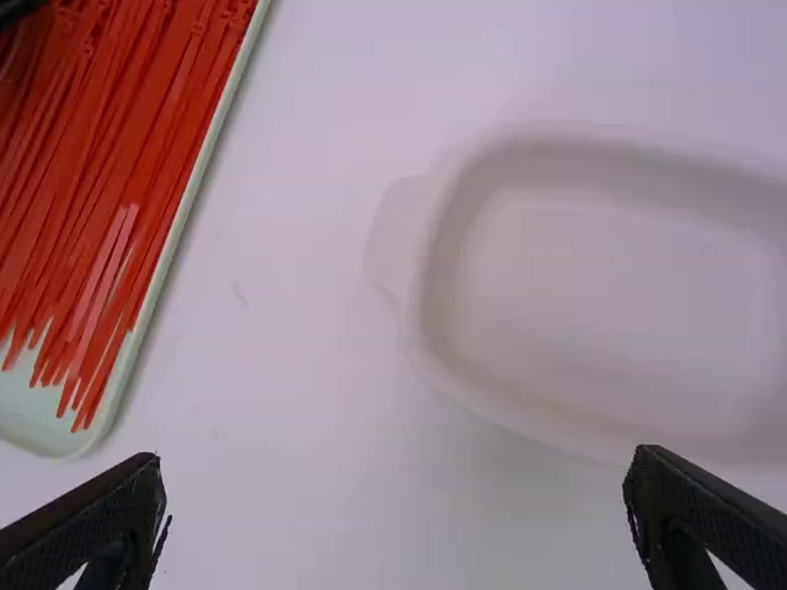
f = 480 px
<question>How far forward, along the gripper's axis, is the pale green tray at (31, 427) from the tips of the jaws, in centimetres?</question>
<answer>15.8</answer>
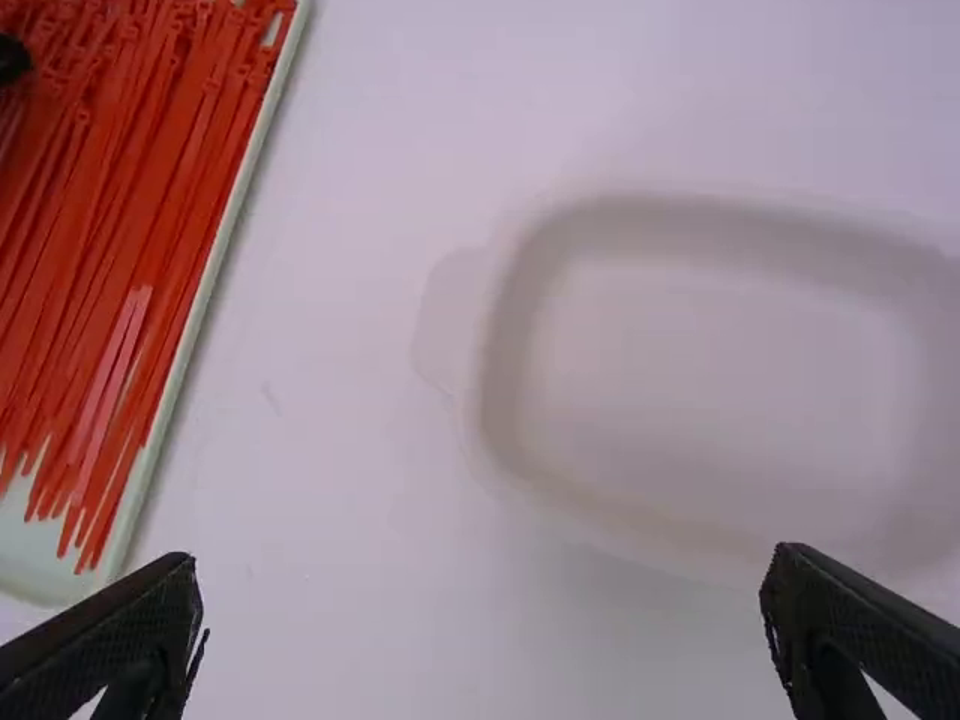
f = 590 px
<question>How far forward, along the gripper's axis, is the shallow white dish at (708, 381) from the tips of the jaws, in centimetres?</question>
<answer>15.5</answer>
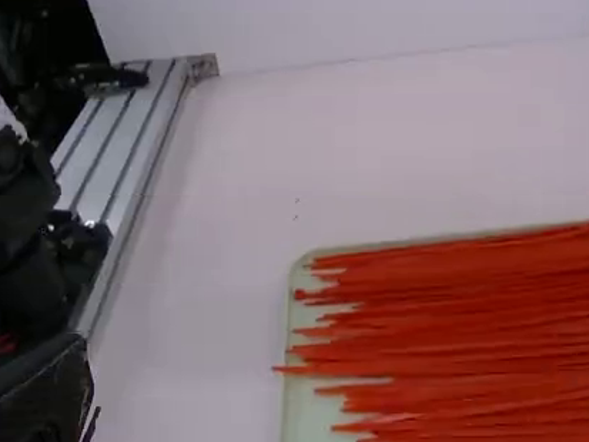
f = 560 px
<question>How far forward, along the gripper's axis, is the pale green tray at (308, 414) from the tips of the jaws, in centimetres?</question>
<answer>21.4</answer>
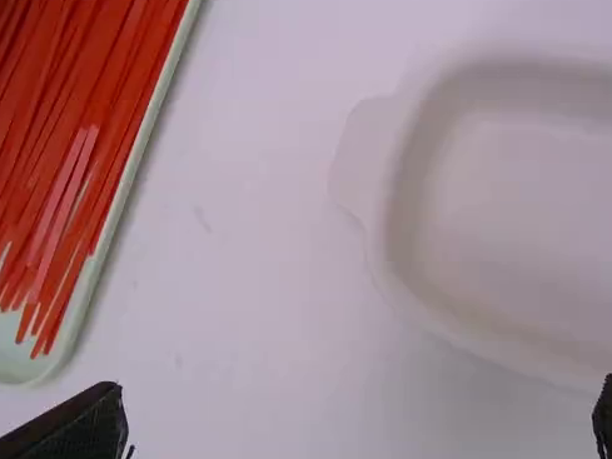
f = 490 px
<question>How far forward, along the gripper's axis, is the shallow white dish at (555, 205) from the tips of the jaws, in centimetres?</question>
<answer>15.7</answer>
